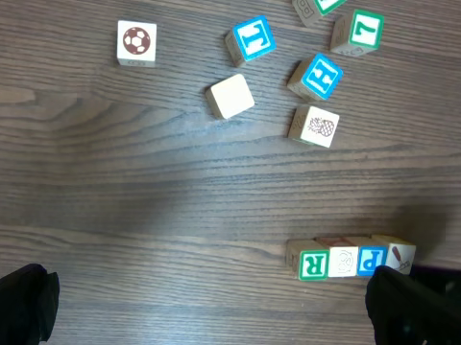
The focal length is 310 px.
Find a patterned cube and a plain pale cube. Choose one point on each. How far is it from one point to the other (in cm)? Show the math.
Patterned cube: at (250, 39), depth ≈ 26.0 cm
Plain pale cube: at (229, 94), depth ≈ 26.4 cm
Gap across the image ≈ 4.9 cm
Depth gap = 26.4 − 26.0 = 0.4 cm
Total distance = √(gap across the image² + depth gap²) = √(4.9² + 0.4²) = 4.9 cm
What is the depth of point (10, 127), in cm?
27.1
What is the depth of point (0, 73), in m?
0.27
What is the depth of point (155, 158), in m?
0.29
